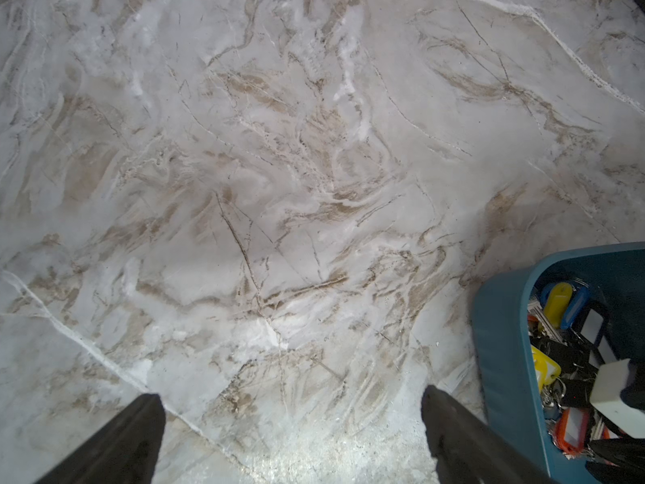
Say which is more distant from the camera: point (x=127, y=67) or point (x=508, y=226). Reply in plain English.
Point (x=508, y=226) lies farther out.
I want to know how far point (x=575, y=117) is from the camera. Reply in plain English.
I'd estimate 33.3 centimetres.
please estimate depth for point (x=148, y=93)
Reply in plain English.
About 24.1 centimetres from the camera.
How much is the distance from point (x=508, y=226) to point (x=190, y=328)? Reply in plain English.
It's about 31.5 centimetres.
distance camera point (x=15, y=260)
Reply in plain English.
Somewhere near 19.6 centimetres.
